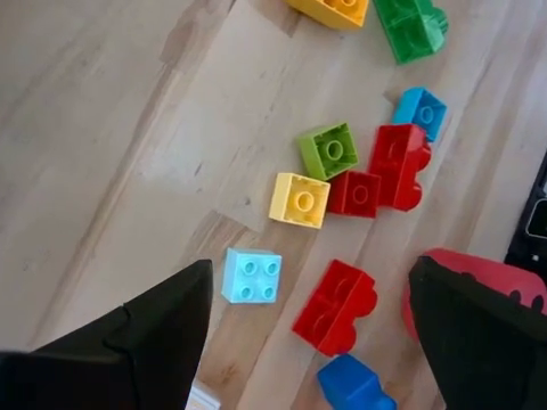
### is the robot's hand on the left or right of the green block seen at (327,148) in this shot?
left

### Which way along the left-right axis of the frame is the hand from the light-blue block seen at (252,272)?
right

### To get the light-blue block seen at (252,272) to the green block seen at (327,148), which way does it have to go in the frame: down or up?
up

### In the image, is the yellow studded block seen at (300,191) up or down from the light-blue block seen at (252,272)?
up

